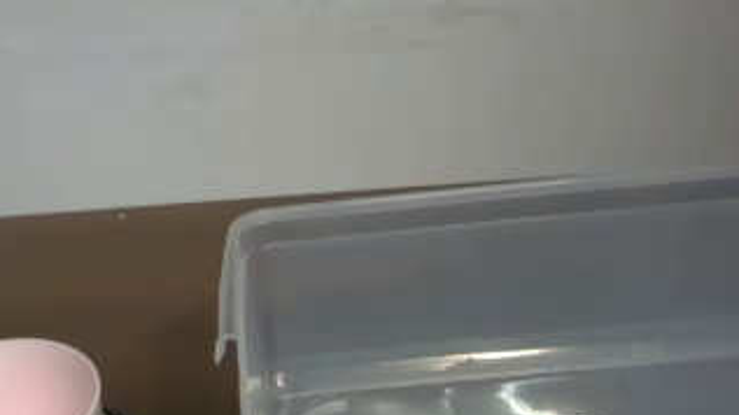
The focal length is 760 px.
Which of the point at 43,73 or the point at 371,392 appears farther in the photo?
the point at 43,73

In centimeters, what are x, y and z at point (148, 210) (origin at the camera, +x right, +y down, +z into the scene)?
(-18.4, 0.2, 61.3)

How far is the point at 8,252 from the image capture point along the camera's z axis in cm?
54.7

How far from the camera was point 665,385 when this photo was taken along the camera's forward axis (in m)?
0.40

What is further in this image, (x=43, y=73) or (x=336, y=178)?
(x=336, y=178)

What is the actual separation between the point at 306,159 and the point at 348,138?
3.7 centimetres

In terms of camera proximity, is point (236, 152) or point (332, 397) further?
point (236, 152)

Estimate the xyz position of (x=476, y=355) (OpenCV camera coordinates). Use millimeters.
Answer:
(54, 78, 408)

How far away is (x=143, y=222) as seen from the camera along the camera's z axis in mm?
589

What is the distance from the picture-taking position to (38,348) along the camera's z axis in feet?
0.88

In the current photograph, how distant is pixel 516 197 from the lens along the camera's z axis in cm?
36.7

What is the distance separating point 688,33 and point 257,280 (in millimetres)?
421

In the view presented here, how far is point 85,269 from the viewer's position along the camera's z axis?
520 millimetres

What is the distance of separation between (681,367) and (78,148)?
0.45m

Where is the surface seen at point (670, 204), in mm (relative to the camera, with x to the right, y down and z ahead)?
(134, 0, 382)

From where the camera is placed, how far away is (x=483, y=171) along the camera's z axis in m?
0.65

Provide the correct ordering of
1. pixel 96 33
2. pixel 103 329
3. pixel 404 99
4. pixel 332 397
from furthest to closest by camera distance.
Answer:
pixel 404 99, pixel 96 33, pixel 103 329, pixel 332 397

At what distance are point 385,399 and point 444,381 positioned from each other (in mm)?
33

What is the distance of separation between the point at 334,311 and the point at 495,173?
1.002 feet

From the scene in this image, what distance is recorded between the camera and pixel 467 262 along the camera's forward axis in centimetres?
37.8

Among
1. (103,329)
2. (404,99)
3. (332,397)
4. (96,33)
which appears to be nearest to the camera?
(332,397)

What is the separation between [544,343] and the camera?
0.41m

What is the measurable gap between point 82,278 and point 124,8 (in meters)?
0.21
